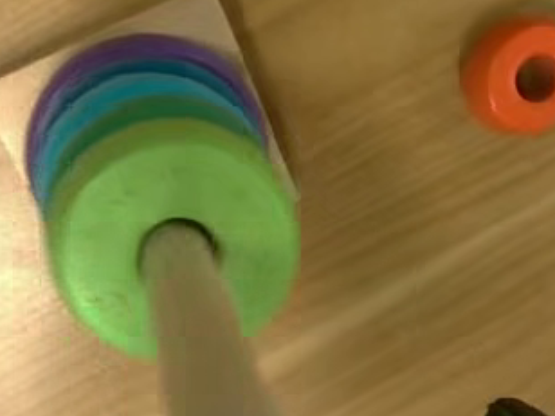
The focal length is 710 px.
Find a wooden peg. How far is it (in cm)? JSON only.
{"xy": [211, 393], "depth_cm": 9.2}
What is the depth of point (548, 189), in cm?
28.4
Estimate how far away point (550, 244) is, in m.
0.29
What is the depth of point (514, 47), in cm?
24.4
